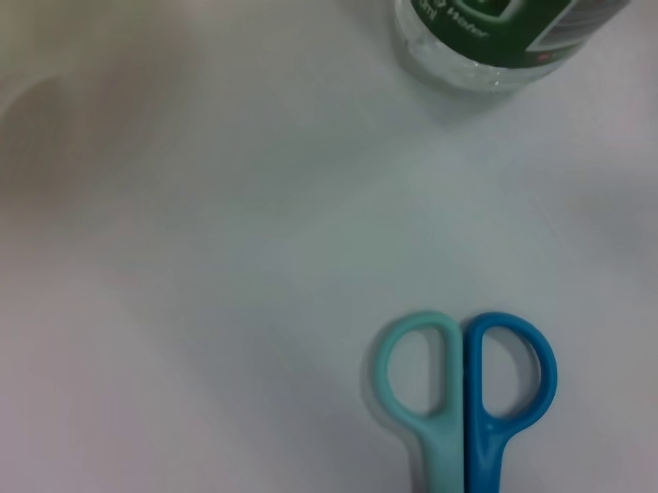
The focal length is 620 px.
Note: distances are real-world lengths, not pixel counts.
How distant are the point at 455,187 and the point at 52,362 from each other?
0.13 meters

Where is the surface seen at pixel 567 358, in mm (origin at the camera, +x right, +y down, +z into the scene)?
(75, 34, 193)

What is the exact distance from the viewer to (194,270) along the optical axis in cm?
19.1

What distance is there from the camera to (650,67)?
0.20 metres

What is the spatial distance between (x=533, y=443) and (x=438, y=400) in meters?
0.03

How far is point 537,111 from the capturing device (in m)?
0.20

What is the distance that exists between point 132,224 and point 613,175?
15.0cm

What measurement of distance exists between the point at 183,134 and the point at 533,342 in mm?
124

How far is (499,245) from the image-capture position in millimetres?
195

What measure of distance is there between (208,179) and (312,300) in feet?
0.16

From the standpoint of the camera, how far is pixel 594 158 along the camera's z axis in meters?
0.20

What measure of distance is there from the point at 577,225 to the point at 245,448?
0.12 m

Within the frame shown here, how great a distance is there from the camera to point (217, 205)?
0.19 metres

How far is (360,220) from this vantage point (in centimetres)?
19.4

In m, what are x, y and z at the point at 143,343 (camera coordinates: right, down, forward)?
(-0.054, 0.028, 0.189)

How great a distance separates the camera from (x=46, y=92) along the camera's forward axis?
19.4 cm

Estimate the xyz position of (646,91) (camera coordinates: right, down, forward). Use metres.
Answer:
(0.103, -0.050, 0.201)

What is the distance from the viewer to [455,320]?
19.3cm
